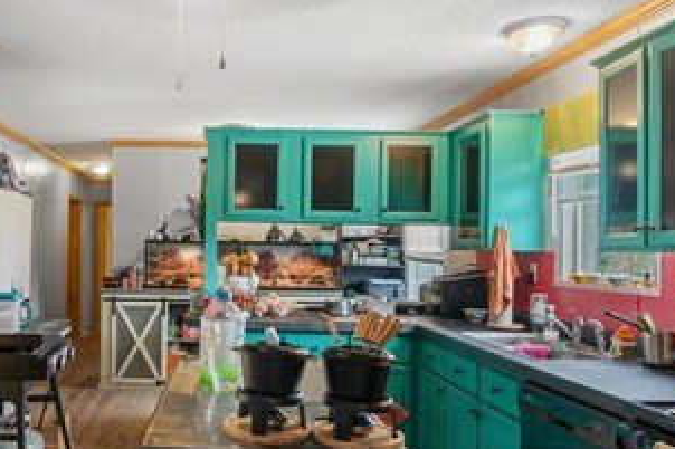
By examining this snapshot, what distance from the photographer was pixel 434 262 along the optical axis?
19.6ft

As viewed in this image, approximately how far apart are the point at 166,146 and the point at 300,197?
271 cm

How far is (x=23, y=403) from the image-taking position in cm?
252

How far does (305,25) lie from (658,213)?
5.71ft

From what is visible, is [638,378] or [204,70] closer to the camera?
[638,378]

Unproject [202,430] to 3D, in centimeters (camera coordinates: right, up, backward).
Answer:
(-31, -47, -139)

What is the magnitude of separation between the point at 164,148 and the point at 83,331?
3734mm

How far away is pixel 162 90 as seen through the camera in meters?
4.48

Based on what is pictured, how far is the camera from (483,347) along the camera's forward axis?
3.18 meters

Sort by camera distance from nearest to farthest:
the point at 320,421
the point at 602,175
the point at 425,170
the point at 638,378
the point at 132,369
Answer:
the point at 320,421 → the point at 638,378 → the point at 602,175 → the point at 425,170 → the point at 132,369

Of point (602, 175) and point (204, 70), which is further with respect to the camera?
point (204, 70)

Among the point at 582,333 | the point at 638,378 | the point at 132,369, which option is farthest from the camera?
the point at 132,369

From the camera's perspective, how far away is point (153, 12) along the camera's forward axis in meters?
2.90

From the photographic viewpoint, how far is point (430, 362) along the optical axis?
3.86 meters

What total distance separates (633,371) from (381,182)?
94.1 inches

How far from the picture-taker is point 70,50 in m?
3.42

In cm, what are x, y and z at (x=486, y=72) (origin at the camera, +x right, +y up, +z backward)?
(89, 96, -430)

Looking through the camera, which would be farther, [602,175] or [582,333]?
[582,333]

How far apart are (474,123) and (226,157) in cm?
167

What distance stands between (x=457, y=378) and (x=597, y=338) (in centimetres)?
68

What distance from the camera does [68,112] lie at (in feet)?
16.8

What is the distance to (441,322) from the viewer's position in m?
4.22

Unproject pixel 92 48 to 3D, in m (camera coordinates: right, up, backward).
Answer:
(-1.40, 1.01, -3.40)
